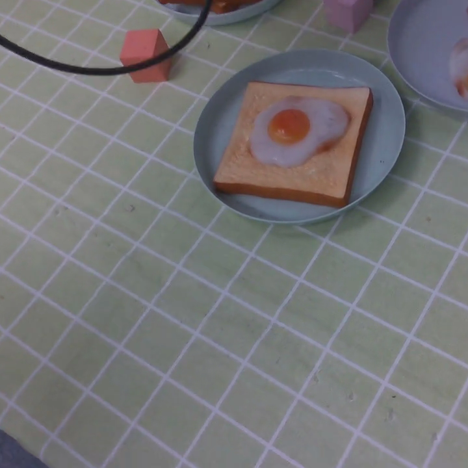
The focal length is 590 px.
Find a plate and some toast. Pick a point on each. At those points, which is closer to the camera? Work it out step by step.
Plate: pixel (309, 67), depth ≈ 55.7 cm
Toast: pixel (314, 182), depth ≈ 48.0 cm
Compare the depths: 48.0 < 55.7
Closer: toast
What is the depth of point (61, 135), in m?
0.585
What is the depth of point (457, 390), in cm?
40.4
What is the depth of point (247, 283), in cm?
47.1
